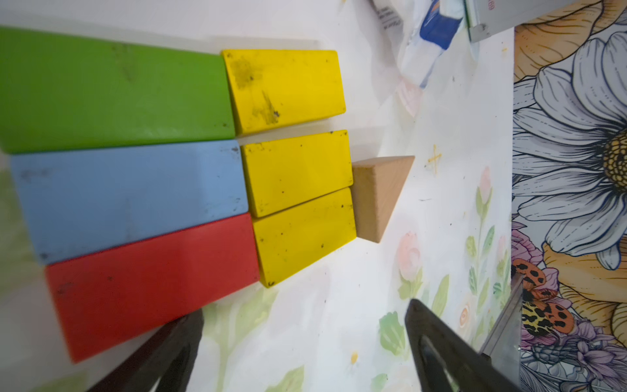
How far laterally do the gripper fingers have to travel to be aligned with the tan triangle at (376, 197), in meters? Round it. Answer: Estimate: 0.04 m to the right.
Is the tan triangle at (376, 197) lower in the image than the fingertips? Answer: No.
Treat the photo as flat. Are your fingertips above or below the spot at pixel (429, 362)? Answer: The fingertips appear above the spot at pixel (429, 362) in the photo.
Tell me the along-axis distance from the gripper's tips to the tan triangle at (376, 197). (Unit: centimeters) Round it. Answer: Looks like 4 cm.
